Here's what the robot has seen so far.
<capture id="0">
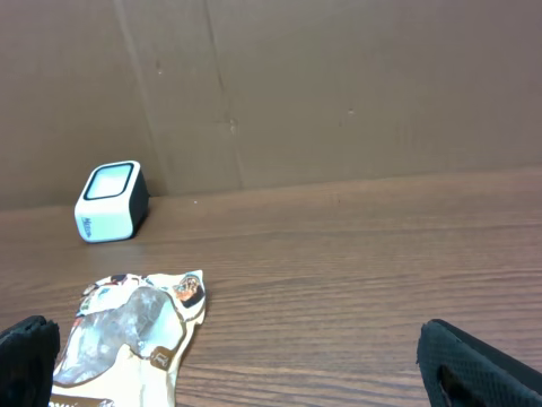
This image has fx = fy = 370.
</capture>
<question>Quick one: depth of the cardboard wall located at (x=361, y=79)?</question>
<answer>I'd say 55 centimetres.</answer>
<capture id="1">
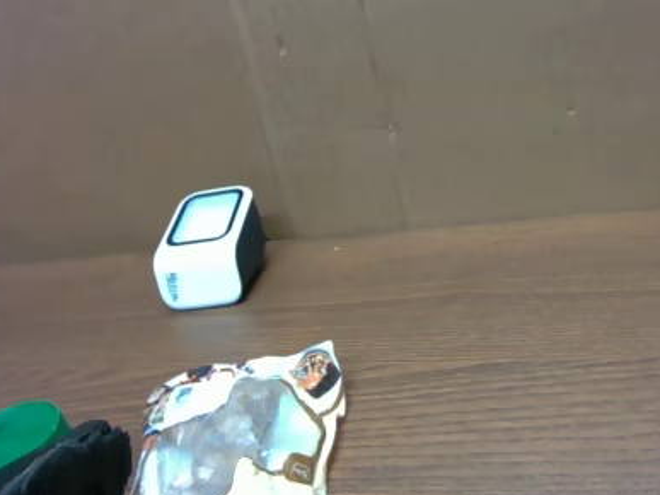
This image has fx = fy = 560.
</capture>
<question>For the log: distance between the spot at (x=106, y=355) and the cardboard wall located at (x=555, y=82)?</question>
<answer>51 centimetres</answer>
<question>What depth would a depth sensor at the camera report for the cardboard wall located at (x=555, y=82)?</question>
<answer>That's 53 centimetres.</answer>
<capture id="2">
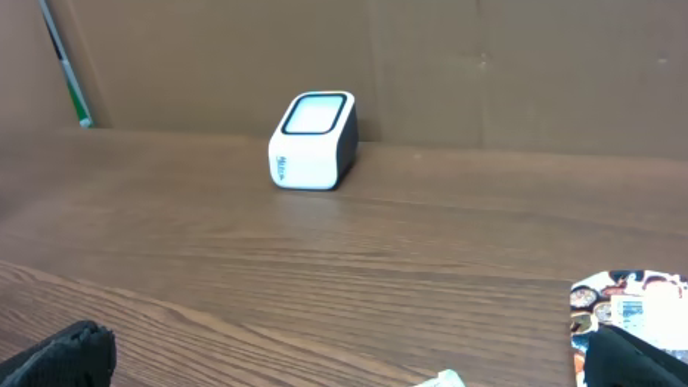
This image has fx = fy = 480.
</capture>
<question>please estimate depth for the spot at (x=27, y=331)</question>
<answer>42 centimetres from the camera.</answer>
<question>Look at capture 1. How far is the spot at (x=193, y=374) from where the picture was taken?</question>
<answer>The camera is 42 centimetres from the spot at (x=193, y=374).</answer>
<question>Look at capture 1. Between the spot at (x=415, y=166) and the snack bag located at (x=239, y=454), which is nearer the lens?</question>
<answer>The snack bag located at (x=239, y=454), I think.</answer>
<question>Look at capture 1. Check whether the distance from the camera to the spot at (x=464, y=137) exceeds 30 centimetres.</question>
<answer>Yes</answer>
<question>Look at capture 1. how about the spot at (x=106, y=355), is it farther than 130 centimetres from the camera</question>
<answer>No</answer>
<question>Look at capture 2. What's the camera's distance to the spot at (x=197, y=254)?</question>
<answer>The depth is 49 centimetres.</answer>
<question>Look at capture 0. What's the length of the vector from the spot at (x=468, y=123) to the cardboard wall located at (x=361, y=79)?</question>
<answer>Roughly 17 centimetres in a straight line.</answer>
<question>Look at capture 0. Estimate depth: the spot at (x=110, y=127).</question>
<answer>Depth: 65 centimetres.</answer>
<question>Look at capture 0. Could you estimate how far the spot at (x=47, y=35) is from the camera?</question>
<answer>I'd estimate 59 centimetres.</answer>
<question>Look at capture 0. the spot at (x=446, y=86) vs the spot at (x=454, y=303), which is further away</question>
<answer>The spot at (x=446, y=86) is more distant.</answer>
